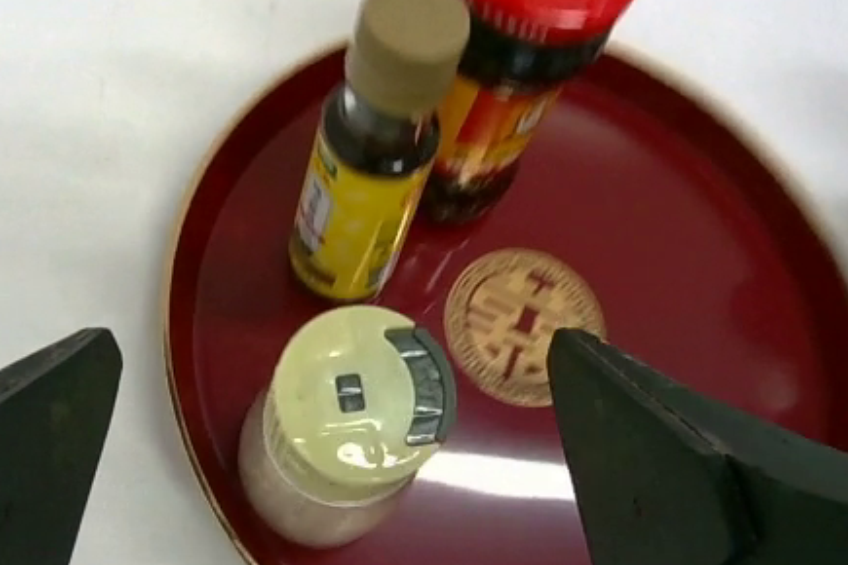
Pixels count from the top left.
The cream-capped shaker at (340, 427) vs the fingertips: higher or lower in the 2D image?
The cream-capped shaker at (340, 427) is lower in the 2D image.
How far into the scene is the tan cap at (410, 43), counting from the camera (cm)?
18.6 cm, roughly.
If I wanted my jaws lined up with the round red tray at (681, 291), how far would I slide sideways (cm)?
15.6 cm to the right, more or less.
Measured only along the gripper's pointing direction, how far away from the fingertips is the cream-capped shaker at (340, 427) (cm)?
0.6 cm in the pointing direction.
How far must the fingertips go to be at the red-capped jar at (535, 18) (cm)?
I estimate 12.8 cm.
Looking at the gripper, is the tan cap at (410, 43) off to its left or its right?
I'm going with right.
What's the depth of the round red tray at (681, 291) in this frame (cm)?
Maybe 34.9 cm.
